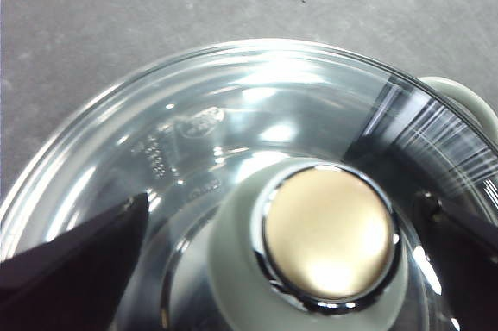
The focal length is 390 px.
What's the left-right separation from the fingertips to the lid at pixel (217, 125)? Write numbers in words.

four centimetres to the left

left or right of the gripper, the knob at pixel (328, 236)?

right

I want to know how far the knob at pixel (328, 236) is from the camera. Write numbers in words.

twelve centimetres

